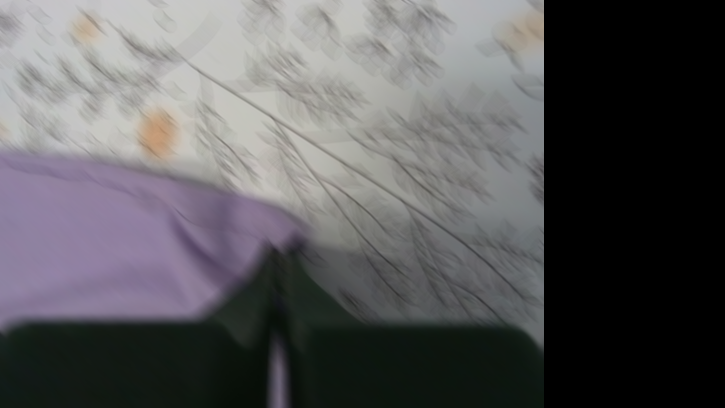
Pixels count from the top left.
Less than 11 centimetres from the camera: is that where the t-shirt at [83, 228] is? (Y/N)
N

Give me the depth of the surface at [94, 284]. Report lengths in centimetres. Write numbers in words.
twenty centimetres

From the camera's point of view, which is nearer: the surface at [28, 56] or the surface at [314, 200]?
the surface at [314, 200]

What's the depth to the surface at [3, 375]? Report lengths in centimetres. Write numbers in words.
three centimetres

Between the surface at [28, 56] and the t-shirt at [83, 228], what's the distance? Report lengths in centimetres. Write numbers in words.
ten centimetres

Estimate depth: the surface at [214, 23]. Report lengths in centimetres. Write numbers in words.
sixteen centimetres

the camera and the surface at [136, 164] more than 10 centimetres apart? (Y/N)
Y

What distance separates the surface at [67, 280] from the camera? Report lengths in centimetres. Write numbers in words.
twenty-one centimetres

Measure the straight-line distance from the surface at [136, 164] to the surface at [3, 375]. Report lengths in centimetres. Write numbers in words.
sixteen centimetres

